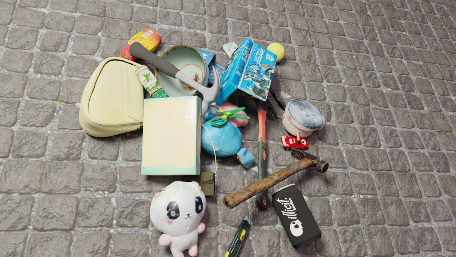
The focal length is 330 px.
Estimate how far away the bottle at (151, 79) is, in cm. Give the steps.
Opposite edges: (140, 66), (161, 97)
Real size ≈ 10.2 cm
Size in pixels = √((161 - 140)² + (97 - 66)²) = 37 px
Distance = focal length · real size / size in pixels = 330 · 10.2 / 37 = 91.0 cm
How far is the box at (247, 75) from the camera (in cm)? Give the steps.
Opposite edges: (215, 102), (277, 54)
Real size ≈ 22.8 cm
Size in pixels = √((277 - 215)² + (102 - 54)²) = 78 px
Distance = focal length · real size / size in pixels = 330 · 22.8 / 78 = 96.5 cm
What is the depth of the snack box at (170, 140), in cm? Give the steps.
Opposite edges: (170, 97), (170, 175)
Real size ≈ 19.4 cm
Size in pixels = 175 - 97 = 78 px
Distance = focal length · real size / size in pixels = 330 · 19.4 / 78 = 82.1 cm
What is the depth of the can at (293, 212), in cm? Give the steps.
Opposite edges: (282, 187), (309, 243)
Real size ≈ 15.9 cm
Size in pixels = √((309 - 282)² + (243 - 187)²) = 62 px
Distance = focal length · real size / size in pixels = 330 · 15.9 / 62 = 84.6 cm
